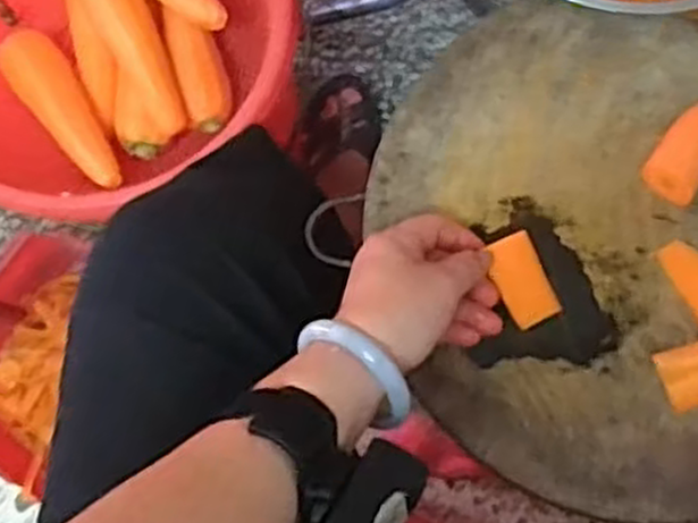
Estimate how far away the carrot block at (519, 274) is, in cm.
57.0
